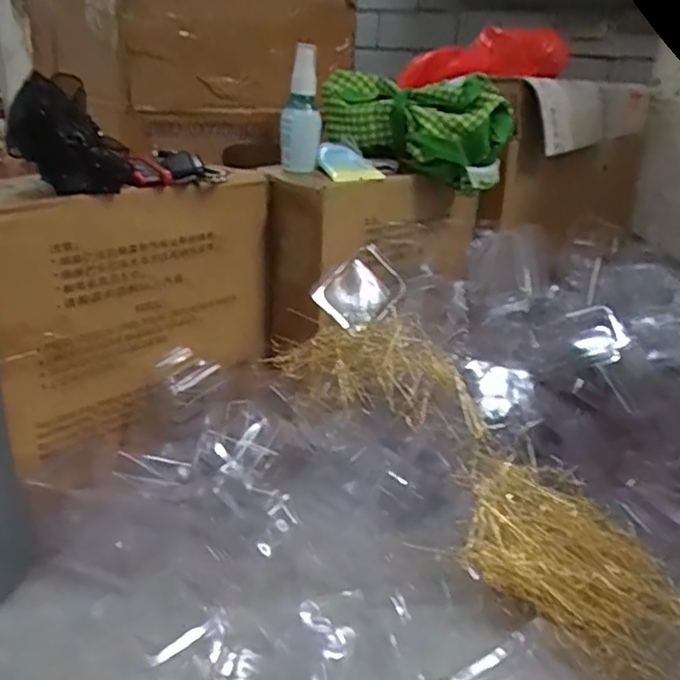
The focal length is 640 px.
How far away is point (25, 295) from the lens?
0.495 meters

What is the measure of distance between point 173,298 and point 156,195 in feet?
0.335

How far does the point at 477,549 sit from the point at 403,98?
478mm

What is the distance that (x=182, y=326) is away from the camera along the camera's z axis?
633 millimetres

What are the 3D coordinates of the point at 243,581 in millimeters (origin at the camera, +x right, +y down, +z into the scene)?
(-75, 188, 501)

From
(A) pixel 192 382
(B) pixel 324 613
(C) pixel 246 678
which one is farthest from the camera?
(A) pixel 192 382

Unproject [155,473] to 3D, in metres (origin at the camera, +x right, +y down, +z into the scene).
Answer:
(-0.163, 0.118, 0.565)

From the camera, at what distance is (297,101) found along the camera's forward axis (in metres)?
0.642

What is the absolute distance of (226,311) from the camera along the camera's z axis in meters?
0.664

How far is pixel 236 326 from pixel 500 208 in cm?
36.6

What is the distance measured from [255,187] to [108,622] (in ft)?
1.311

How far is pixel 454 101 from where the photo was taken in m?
0.688

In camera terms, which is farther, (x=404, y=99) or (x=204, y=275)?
(x=404, y=99)

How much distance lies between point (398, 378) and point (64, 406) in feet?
0.958

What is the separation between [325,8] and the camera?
0.824 meters

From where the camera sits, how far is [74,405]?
56.4cm

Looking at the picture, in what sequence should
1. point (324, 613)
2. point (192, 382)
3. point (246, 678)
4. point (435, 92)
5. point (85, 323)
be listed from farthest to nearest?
point (435, 92) → point (192, 382) → point (85, 323) → point (324, 613) → point (246, 678)

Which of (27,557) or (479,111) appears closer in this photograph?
(27,557)

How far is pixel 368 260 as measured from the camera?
68.2 centimetres

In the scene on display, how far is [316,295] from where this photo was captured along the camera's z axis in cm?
62.4

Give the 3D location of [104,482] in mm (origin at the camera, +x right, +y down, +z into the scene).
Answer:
(-202, 122, 551)

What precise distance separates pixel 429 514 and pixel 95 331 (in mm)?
344

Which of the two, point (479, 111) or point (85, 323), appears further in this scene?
point (479, 111)
